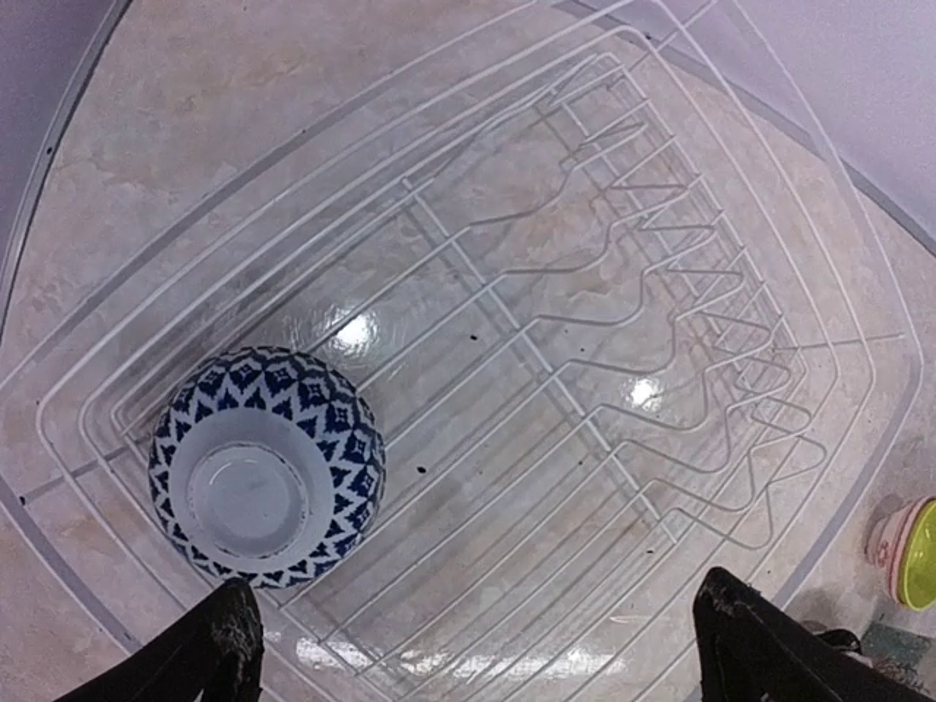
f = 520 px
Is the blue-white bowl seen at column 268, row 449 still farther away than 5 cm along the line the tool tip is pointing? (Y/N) Y
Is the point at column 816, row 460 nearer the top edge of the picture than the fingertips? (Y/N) Y.
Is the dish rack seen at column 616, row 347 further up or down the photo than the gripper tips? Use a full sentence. In the photo, the dish rack seen at column 616, row 347 appears further up.
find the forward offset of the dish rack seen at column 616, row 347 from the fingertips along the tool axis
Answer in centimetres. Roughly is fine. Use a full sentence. In the gripper's forward direction, the gap from the tips to the dish rack seen at column 616, row 347 measures 22 cm.
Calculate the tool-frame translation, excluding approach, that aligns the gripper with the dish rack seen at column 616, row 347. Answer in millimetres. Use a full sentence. It's 91 mm to the right and 47 mm down in the gripper's frame.
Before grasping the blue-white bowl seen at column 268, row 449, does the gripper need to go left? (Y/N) Y
